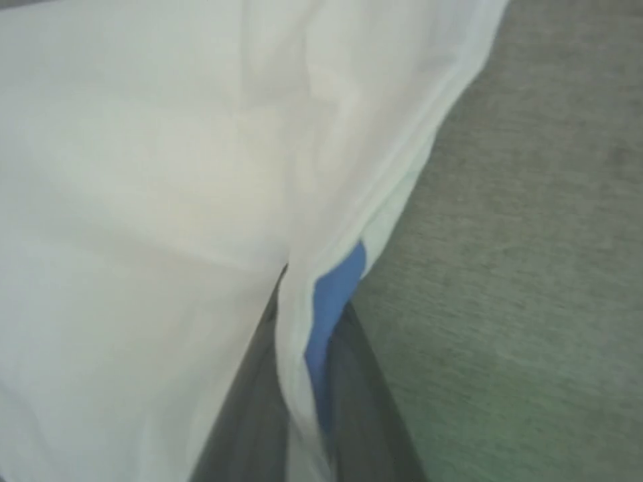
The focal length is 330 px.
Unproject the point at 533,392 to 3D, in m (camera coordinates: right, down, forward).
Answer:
(0.050, 0.036, 0.080)

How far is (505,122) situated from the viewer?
77 mm

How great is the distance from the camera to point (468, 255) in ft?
0.266

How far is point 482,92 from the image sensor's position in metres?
0.077

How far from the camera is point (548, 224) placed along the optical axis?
0.076 meters

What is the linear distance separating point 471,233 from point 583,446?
0.056 m

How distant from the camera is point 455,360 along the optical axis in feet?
0.276

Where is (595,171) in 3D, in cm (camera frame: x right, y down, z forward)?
(5.9, -1.5, 7.3)

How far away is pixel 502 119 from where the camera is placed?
7.7 cm

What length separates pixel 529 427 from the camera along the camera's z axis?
0.081 m

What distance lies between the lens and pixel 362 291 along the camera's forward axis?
89 mm

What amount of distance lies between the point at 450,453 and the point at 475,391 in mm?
19

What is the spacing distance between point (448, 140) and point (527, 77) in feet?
0.068

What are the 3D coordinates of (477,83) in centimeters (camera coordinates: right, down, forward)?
(3.6, -3.6, 7.7)

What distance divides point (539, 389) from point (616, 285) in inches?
1.14

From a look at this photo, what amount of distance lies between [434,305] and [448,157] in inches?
1.42

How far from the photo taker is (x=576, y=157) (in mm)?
74
